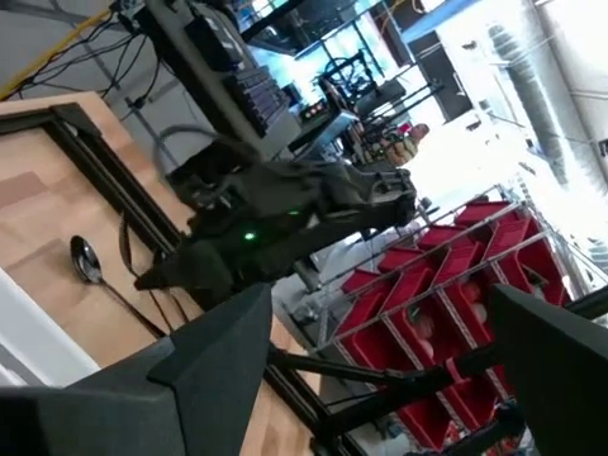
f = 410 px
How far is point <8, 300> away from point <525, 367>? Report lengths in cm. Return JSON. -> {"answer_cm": 46.4}
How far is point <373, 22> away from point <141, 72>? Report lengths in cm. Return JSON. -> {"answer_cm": 291.9}
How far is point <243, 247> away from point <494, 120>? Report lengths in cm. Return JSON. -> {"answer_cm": 497.0}
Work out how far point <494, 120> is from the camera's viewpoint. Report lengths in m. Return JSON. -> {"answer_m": 4.633}
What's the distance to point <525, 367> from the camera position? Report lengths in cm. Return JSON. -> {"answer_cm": 8.3}
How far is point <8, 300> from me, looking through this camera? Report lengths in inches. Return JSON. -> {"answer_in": 16.3}
